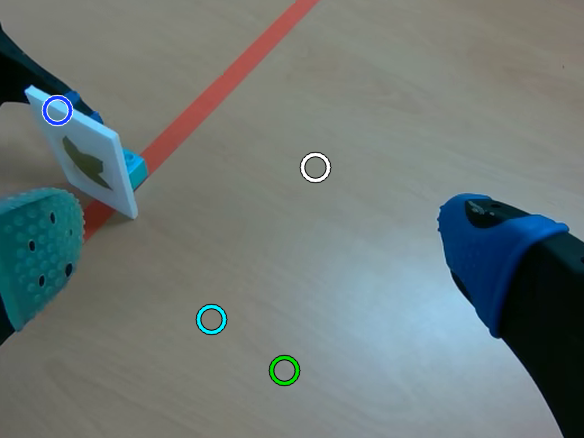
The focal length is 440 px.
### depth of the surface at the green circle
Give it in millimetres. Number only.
288

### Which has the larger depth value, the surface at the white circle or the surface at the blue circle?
surface at the white circle

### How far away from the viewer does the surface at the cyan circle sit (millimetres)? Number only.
300

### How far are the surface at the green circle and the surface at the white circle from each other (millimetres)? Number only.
162

